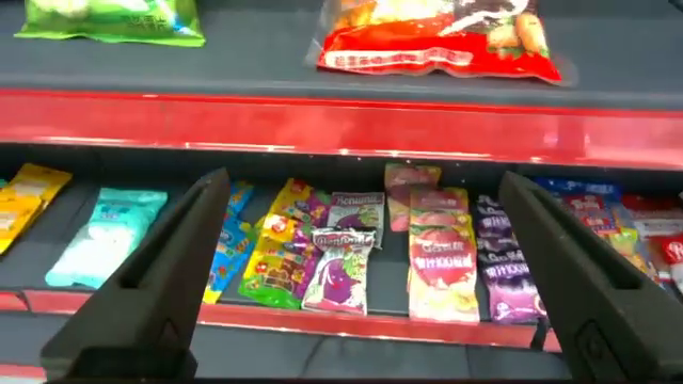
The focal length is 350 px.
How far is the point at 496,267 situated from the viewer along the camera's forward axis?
0.600m

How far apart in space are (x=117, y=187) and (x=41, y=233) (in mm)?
157

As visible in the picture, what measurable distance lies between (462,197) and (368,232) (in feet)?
0.688

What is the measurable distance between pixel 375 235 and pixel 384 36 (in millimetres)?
417

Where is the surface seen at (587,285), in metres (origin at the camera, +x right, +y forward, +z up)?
(0.059, 0.083, -0.021)

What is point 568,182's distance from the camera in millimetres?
680

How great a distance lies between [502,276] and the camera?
1.932ft

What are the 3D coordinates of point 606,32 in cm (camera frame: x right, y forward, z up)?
(23.0, 30.2, 14.1)

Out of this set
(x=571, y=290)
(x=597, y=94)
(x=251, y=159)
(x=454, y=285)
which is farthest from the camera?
(x=251, y=159)

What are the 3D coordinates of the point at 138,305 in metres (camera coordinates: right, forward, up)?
(-0.042, 0.073, -0.023)

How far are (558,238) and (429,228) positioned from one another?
535mm

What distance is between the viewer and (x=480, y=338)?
1.856ft

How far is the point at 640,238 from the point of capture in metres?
0.626

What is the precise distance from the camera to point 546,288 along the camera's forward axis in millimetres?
100

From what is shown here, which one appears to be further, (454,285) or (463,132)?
(454,285)

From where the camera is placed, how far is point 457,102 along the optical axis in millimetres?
238

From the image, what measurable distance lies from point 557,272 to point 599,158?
0.196 meters

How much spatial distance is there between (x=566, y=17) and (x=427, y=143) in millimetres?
210

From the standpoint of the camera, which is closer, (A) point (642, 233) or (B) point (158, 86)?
(B) point (158, 86)

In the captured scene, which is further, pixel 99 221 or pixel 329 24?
pixel 99 221

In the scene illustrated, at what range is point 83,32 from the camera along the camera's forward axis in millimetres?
303

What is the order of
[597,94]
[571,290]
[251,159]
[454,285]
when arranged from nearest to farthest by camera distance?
[571,290], [597,94], [454,285], [251,159]

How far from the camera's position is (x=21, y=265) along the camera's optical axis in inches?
24.56
